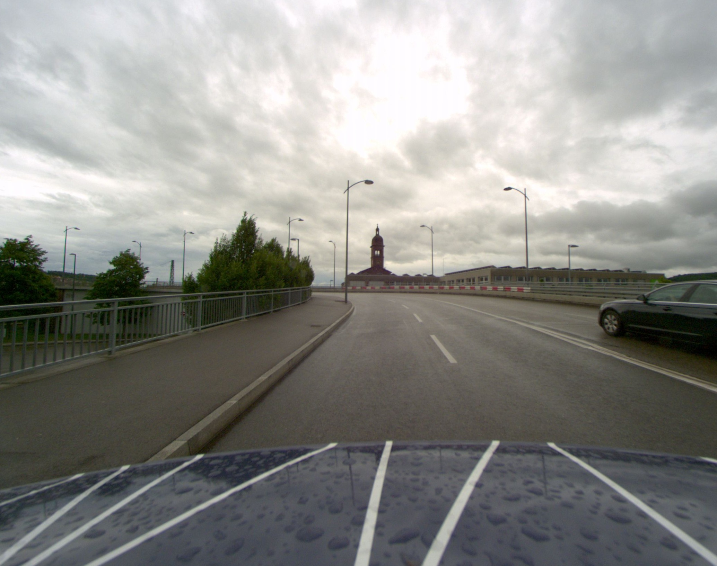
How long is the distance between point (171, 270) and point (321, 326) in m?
81.8

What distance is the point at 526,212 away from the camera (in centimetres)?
2340

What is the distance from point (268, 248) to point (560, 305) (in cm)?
1768

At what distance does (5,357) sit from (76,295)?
53204 mm

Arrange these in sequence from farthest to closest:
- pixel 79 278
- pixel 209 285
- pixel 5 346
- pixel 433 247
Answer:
pixel 79 278 > pixel 433 247 > pixel 209 285 > pixel 5 346

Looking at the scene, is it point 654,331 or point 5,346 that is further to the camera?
point 654,331

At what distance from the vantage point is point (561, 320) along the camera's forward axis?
11.3 m

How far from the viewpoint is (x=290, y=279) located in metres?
18.6

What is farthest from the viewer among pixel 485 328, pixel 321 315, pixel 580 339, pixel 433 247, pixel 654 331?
pixel 433 247

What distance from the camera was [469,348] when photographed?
23.9 feet

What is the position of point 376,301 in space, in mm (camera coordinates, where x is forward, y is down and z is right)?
(25133, 1486, 1588)

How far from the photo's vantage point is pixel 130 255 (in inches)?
1702

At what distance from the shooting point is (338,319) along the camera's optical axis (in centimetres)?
1336

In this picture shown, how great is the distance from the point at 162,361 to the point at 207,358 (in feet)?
2.36

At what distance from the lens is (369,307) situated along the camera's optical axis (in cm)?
1991

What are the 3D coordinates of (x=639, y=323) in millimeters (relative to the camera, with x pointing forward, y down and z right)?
(6374, 906, 6236)

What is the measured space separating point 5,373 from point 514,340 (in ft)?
30.2

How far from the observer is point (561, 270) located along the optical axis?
6188 cm

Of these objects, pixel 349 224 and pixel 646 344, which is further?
pixel 349 224

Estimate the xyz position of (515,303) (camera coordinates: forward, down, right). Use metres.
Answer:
(19.91, 1.33, 10.47)

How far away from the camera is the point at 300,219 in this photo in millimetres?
37308

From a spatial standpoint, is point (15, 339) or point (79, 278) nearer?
point (15, 339)

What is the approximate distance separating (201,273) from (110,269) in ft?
122
